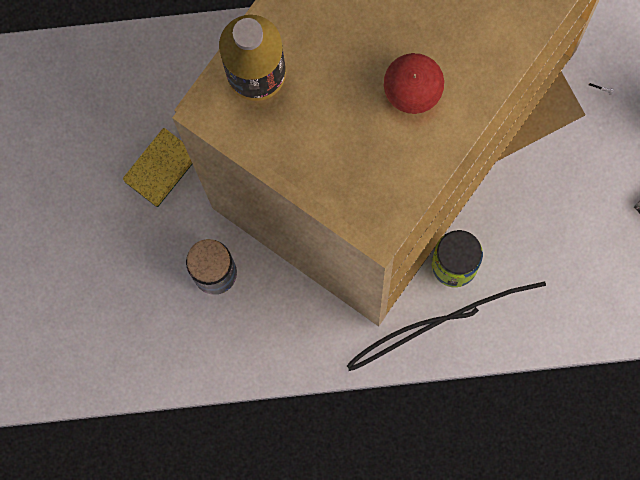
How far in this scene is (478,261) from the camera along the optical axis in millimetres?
2622

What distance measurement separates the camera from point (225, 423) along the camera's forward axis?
133.22 inches

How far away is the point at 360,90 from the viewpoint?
2162 millimetres

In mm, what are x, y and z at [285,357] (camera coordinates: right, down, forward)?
(-47, 162, 2738)

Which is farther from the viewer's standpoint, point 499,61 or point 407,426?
point 407,426

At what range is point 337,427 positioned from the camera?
3.379 meters

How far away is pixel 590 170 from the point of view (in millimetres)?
2768

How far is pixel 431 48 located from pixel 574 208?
65.8cm

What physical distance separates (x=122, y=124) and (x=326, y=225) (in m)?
0.723

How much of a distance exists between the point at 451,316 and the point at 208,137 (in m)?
0.687

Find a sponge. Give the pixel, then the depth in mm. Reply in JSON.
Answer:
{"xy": [159, 168], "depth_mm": 2752}

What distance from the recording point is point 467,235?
262.7 centimetres

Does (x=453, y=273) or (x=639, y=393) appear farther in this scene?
(x=639, y=393)

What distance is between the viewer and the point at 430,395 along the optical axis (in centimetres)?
338.4

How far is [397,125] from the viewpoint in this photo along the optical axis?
2.156 meters

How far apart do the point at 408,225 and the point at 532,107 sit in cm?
67.7

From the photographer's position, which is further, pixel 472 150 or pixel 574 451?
pixel 574 451

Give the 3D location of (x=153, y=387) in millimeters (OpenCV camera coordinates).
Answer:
(-229, 203, 2735)
